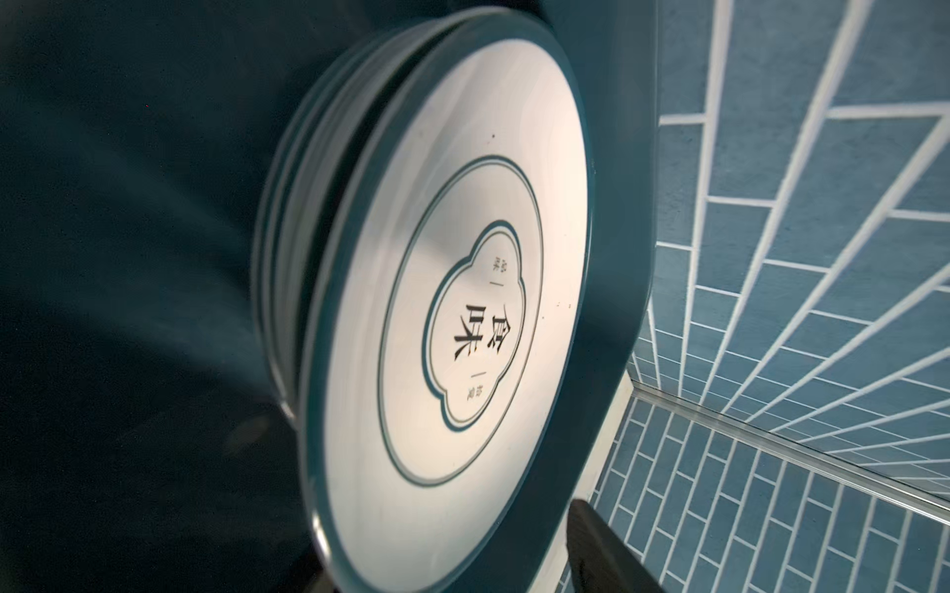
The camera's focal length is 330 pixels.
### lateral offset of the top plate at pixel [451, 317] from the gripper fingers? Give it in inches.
0.1 inches to the left

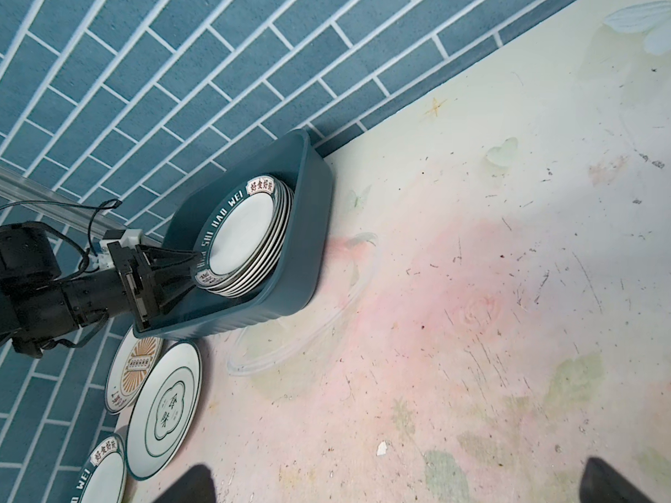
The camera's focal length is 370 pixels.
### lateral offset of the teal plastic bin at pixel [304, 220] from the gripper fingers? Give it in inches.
3.9 inches to the left

